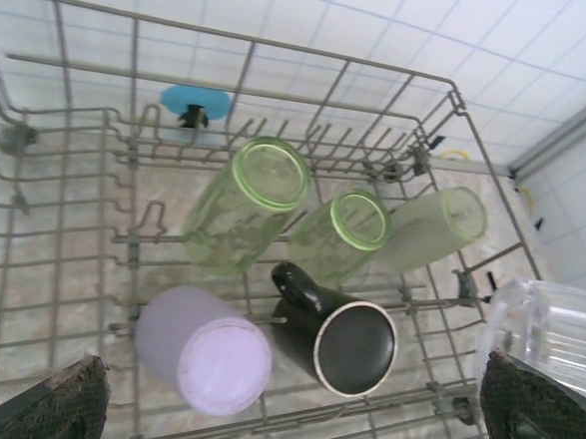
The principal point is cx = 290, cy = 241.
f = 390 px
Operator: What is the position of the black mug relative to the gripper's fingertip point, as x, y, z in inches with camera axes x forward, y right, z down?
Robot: (8.5, 1.4, 1.6)
